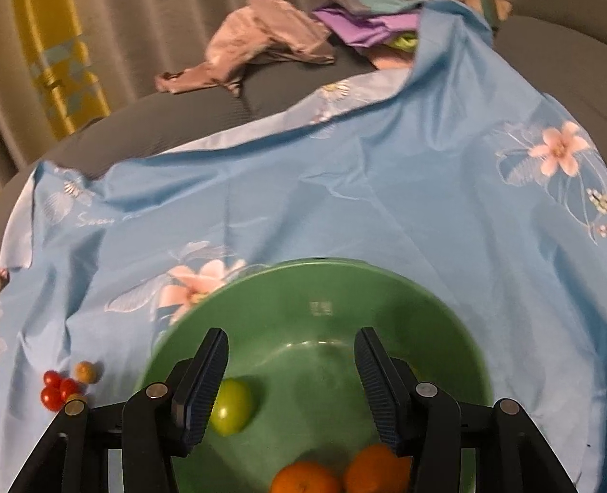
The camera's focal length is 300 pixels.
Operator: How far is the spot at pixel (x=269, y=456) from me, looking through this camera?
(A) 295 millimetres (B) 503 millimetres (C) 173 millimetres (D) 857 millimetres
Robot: (C) 173 millimetres
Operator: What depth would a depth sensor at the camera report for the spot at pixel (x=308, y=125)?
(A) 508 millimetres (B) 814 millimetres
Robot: (A) 508 millimetres
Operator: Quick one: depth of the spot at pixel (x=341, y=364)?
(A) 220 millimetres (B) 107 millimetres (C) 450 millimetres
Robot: (A) 220 millimetres
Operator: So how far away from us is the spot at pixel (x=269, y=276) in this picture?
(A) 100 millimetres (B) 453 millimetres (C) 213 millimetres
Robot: (C) 213 millimetres
